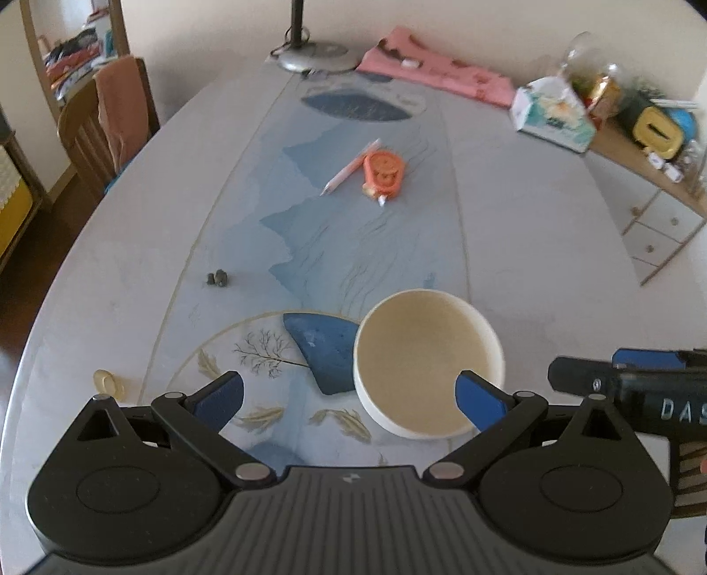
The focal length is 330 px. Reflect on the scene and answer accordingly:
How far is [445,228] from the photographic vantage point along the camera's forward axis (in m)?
0.371

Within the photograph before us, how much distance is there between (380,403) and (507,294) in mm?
203

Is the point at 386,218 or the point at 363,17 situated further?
the point at 363,17

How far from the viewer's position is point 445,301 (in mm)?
253

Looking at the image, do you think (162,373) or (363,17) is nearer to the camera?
(162,373)

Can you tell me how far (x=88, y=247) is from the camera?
1.034 feet

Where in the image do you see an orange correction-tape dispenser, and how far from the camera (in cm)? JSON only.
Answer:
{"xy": [383, 171], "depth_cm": 39.1}

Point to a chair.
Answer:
(78, 124)

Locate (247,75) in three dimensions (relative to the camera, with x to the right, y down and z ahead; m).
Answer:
(-0.217, -0.459, 0.559)

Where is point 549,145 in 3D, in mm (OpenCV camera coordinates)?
(393, -295, 518)

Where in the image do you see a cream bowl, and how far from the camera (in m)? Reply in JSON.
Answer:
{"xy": [427, 361], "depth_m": 0.254}

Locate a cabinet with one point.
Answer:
[654,212]

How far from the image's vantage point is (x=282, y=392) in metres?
0.263

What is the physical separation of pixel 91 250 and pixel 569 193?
2.318 ft

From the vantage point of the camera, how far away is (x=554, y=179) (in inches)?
18.02

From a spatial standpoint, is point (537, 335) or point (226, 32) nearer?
point (537, 335)

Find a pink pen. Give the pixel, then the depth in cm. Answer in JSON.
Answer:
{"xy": [351, 167], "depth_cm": 39.5}

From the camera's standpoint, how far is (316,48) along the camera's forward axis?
0.583m

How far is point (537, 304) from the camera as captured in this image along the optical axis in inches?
12.93

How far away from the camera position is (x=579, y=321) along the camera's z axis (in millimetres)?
322

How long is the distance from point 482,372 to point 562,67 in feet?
2.407

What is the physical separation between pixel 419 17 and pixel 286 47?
358 mm
